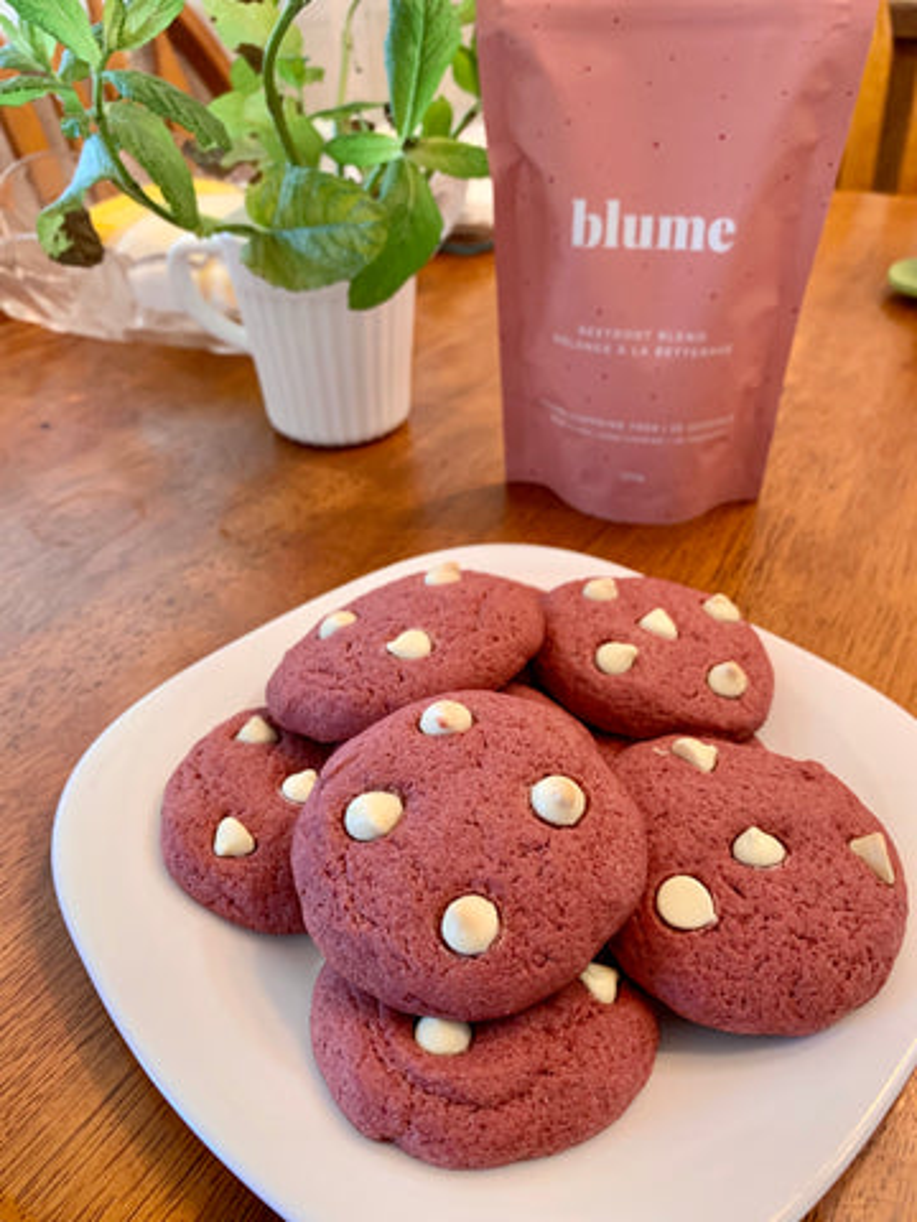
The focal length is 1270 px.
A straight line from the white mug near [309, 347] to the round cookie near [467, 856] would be 256 millimetres long.
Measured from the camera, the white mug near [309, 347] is 487 millimetres away.
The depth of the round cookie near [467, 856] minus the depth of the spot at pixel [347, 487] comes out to -213 millimetres.
